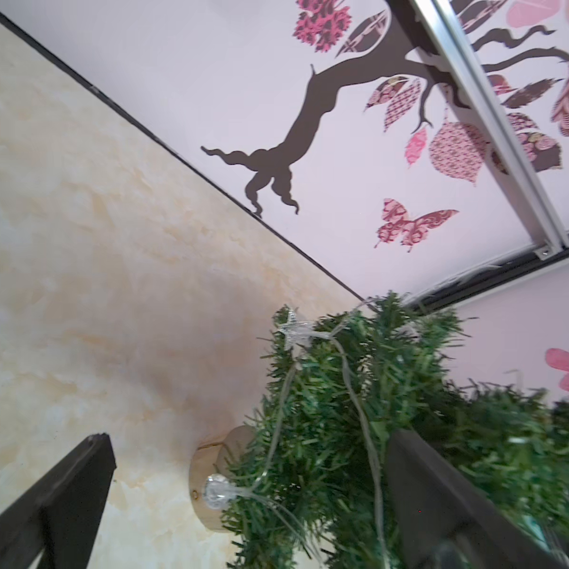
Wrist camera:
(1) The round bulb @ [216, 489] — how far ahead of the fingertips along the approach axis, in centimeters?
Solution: about 5.3 centimeters
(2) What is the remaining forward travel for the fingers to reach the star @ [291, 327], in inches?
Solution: about 5.9 inches
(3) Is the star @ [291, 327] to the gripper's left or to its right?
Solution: right
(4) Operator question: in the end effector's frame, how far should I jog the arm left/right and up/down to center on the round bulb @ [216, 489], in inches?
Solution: 0.7 inches left / 4.2 inches down
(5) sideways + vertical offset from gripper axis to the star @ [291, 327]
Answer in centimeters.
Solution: 3.7 centimeters right / 6.6 centimeters down
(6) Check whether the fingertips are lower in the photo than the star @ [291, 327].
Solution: yes
